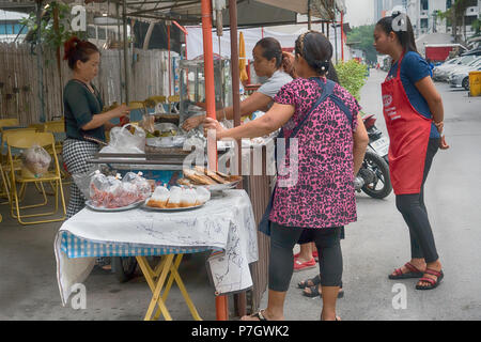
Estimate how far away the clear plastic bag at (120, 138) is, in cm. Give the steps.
Edges: (99, 151), (144, 151)
Actual size ≈ 29.9 cm
Size in pixels = 144 - 99 = 45 px
Focal length ≈ 580 px
Distance from the camera = focal length · actual size / size in pixels = 580 · 29.9 / 45 = 385.4 cm
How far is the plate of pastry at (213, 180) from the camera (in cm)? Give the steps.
Edges: (182, 171), (239, 182)
Actual size ≈ 33.2 cm
Size in pixels = √((239 - 182)² + (182 - 171)²) = 58 px
Distance from the camera = focal length · actual size / size in pixels = 580 · 33.2 / 58 = 332.0 cm
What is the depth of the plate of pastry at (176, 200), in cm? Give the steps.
Edges: (147, 198), (210, 198)
Actual size ≈ 33.0 cm
Size in pixels = 210 - 147 = 63 px
Distance from the camera = focal length · actual size / size in pixels = 580 · 33.0 / 63 = 303.8 cm
